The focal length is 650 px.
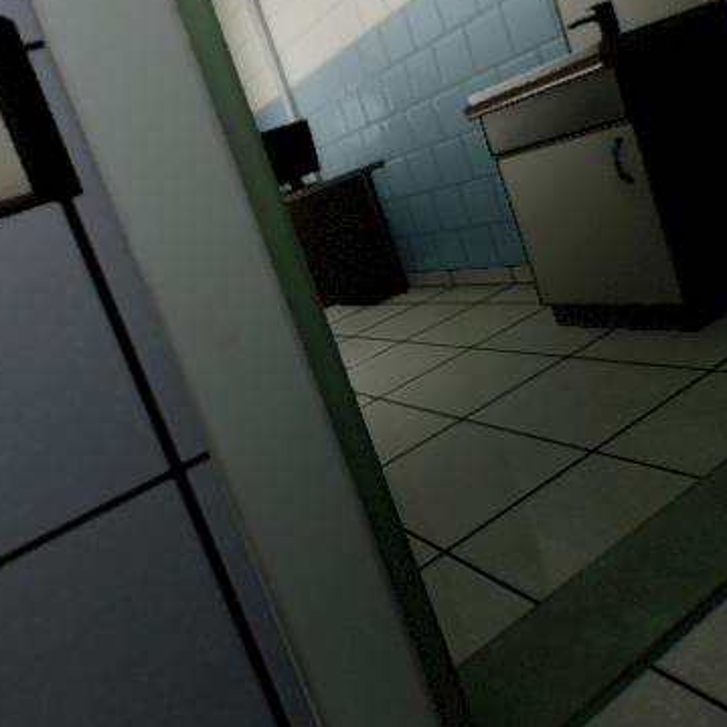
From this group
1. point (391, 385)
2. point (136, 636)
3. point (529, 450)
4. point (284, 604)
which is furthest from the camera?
point (391, 385)

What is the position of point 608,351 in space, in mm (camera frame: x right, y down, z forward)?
(814, -60, 2394)

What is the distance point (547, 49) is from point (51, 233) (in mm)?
2769

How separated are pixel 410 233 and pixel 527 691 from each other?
338 centimetres

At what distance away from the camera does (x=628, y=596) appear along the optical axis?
1271 millimetres

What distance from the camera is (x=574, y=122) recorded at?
2.23 m

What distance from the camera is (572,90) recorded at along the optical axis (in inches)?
85.6

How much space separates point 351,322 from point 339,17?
1.88 metres

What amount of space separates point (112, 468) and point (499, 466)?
4.42 ft

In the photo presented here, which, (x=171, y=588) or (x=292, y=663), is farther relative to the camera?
(x=292, y=663)

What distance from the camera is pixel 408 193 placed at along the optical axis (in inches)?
160

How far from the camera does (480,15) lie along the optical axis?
119 inches

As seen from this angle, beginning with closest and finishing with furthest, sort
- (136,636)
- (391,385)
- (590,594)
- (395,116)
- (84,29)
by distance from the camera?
(84,29), (136,636), (590,594), (391,385), (395,116)

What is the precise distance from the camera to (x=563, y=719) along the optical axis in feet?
3.53

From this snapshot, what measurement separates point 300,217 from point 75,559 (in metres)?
3.41

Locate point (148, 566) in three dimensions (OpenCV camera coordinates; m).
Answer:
(-0.25, 0.23, 0.73)

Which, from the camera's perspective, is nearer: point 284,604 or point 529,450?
point 284,604

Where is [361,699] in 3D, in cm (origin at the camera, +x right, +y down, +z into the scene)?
(-1, 41, 86)

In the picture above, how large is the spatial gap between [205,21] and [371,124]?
3522 mm

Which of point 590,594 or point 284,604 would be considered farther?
point 590,594

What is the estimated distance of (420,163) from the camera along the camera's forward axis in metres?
3.84

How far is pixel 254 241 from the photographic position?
728mm

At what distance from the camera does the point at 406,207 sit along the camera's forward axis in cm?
413
